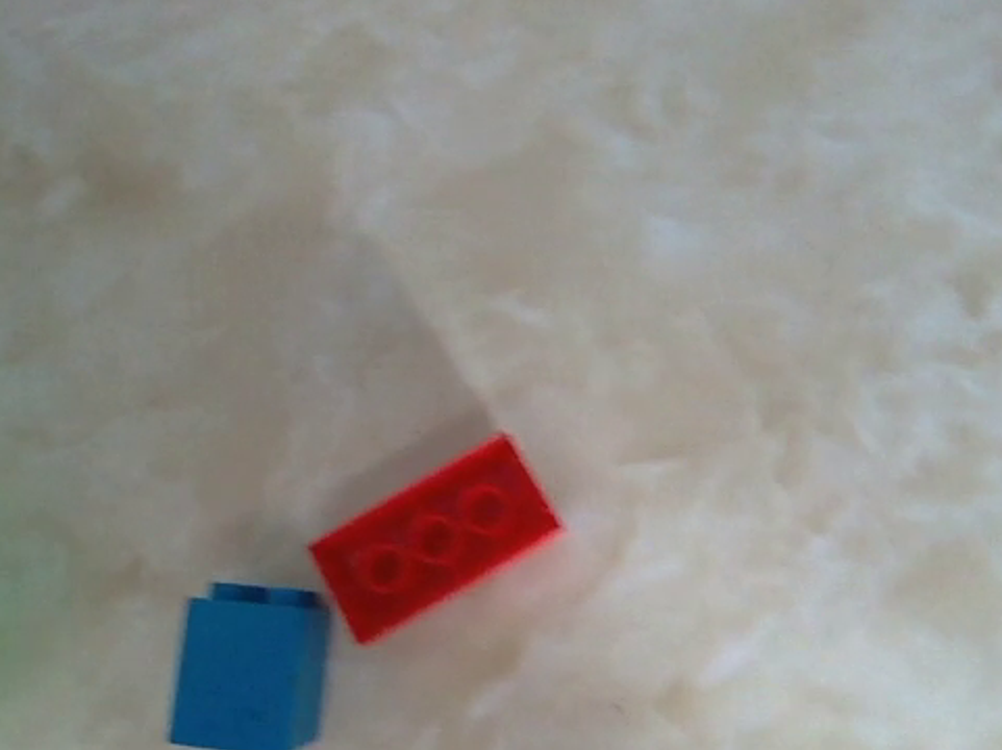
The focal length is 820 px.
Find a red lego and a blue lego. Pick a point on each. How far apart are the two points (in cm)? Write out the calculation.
Red lego: pixel (471, 515), depth ≈ 22.6 cm
Blue lego: pixel (248, 696), depth ≈ 21.2 cm
Gap in the image plane ≈ 7.4 cm
Depth gap = 22.6 − 21.2 = 1.4 cm
Total distance = √(gap in the image plane² + depth gap²) = √(7.4² + 1.4²) = 7.5 cm
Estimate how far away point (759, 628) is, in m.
0.23
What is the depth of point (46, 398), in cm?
26.4
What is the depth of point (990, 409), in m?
0.24
